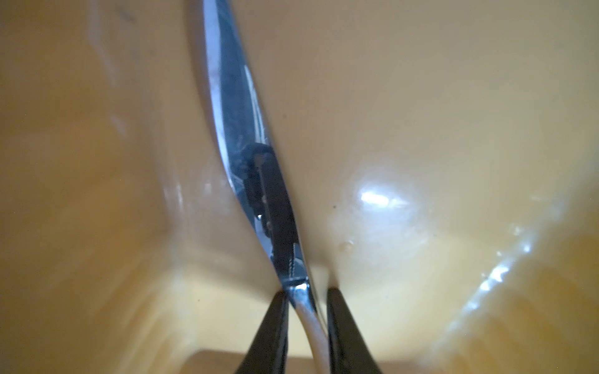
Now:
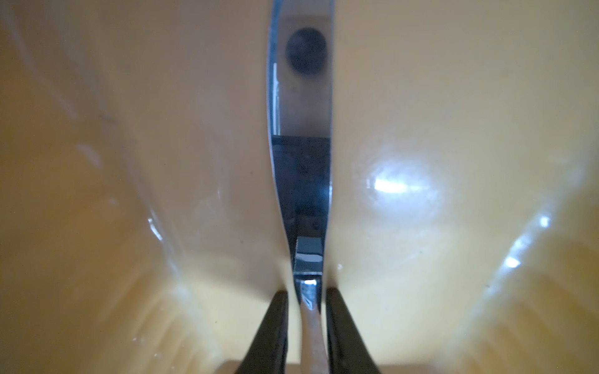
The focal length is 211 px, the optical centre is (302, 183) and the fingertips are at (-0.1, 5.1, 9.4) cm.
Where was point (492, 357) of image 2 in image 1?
[482, 354]
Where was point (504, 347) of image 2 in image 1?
[496, 344]
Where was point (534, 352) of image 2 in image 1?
[530, 347]
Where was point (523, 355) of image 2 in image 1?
[517, 351]
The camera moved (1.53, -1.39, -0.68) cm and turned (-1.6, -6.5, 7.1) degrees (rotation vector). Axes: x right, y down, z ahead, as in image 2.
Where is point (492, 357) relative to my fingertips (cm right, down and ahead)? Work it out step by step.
Match in image 1: (482, 354)
Lens distortion: small
Corrected for the turn = (482, 354) rotated by (1.6, 6.5, -7.1) degrees = (546, 337)
Shift in x = 546 - 492 = 54 px
Pixels from centre = 546 - 302 = 244 px
Depth = (focal length · move right - pixels from centre · move ahead) / shift = (211 · 1.53 - 244 · (-0.68)) / 54 = (322.83 - (-165.92)) / 54 = 488.75 / 54 = 9.1 cm
Right of the camera ≈ 8.2 cm
Down from the camera ≈ 7.0 cm
Offset = (right, down, depth) - fingertips = (8.2, 7.0, 9.1) - (-0.1, 5.1, 9.4) = (8.3, 1.9, -0.3) cm
Would closing now pinch that exact spot? no
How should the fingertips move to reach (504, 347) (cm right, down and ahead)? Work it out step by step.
Match in image 1: (496, 344)
Lens distortion: small
Corrected for the turn = (496, 344) rotated by (1.6, 6.5, -7.1) degrees = (562, 325)
Shift in x = 562 - 504 = 58 px
Pixels from centre = 562 - 302 = 260 px
Depth = (focal length · move right - pixels from centre · move ahead) / shift = (211 · 1.53 - 260 · (-0.68)) / 58 = (322.83 - (-176.8)) / 58 = 499.63 / 58 = 8.6 cm
Right of the camera ≈ 8.3 cm
Down from the camera ≈ 6.3 cm
Offset = (right, down, depth) - fingertips = (8.3, 6.3, 8.6) - (-0.1, 5.1, 9.4) = (8.4, 1.2, -0.8) cm
Would closing now pinch that exact spot? no
